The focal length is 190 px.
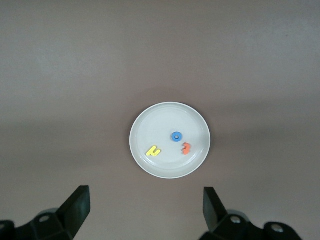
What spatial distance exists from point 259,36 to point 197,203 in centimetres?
45.3

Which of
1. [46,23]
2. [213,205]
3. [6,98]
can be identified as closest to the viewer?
[213,205]

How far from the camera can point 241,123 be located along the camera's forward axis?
1.592ft

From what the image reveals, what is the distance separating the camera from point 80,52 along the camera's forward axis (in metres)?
0.45

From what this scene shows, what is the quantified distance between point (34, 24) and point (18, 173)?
38.9cm

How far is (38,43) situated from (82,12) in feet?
0.41

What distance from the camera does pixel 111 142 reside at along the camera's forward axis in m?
0.50

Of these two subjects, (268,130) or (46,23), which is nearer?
(46,23)

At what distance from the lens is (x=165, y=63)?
45.6 centimetres

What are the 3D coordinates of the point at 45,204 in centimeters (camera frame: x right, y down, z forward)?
(-32.9, 23.8, 54.6)

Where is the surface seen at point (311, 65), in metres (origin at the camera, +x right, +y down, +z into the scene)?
(0.354, -0.131, 0.452)

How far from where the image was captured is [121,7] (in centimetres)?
43.1

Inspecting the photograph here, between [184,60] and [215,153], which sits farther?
[215,153]

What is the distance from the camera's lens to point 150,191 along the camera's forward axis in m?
0.53

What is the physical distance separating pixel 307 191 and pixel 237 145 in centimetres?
24.2

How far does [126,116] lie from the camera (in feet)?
1.60

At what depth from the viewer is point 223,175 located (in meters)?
0.52

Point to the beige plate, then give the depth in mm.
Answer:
(160, 124), 486 mm
